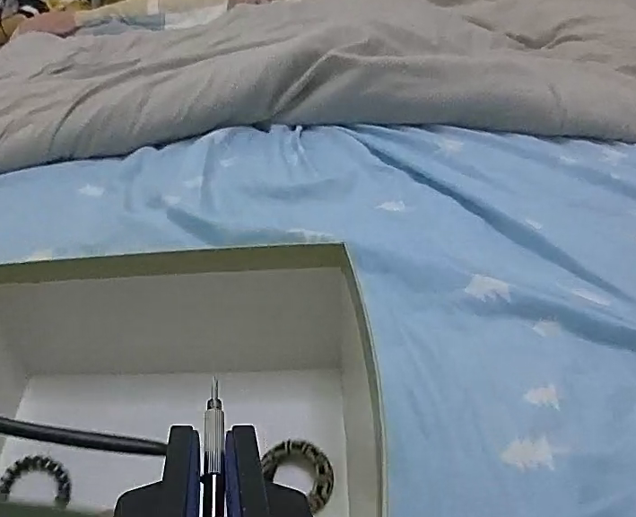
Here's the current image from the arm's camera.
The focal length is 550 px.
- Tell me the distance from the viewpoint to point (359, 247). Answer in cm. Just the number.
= 47.4
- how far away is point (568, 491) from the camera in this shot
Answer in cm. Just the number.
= 28.6
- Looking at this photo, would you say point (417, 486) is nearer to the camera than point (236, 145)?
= Yes.
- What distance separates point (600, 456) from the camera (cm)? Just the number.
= 30.5
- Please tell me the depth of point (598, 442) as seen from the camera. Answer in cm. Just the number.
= 31.3
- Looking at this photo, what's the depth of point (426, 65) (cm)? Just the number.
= 66.4
